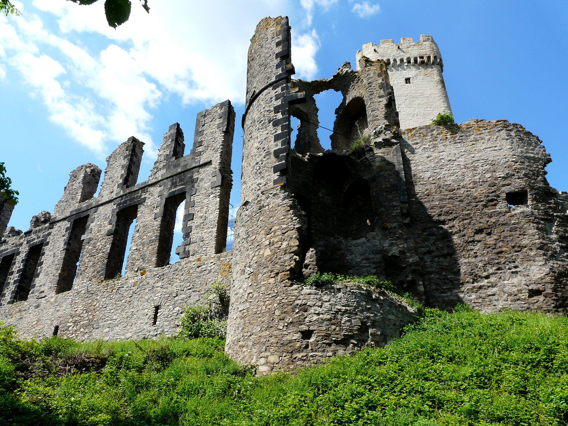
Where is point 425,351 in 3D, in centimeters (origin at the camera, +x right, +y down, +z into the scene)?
(227, 222, 673)

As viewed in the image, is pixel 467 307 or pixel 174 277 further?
pixel 174 277

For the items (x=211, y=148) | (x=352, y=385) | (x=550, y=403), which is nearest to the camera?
(x=550, y=403)

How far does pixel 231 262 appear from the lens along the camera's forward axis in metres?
10.5

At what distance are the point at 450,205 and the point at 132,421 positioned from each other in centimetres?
873

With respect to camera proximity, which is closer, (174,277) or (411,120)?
(174,277)

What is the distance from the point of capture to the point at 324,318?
7410mm

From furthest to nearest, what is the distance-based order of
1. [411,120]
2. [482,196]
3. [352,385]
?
[411,120], [482,196], [352,385]

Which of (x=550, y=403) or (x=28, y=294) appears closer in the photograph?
(x=550, y=403)

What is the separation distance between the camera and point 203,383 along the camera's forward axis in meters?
6.82

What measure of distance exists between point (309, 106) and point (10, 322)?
1339 cm

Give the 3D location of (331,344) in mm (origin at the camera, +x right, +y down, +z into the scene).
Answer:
(819, 2255, 7180)

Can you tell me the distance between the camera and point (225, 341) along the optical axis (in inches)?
356

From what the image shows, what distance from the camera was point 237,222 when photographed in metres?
10.0

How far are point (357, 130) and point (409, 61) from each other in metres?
13.2

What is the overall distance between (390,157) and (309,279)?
5417 mm

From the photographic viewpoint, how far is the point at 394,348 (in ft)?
23.3

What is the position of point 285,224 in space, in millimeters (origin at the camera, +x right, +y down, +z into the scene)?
(29, 242, 8750)

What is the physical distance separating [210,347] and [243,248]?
87.1 inches

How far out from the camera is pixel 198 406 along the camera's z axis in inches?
239

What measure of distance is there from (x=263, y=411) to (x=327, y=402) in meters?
0.89

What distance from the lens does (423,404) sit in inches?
209

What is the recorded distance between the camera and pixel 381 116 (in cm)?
1314
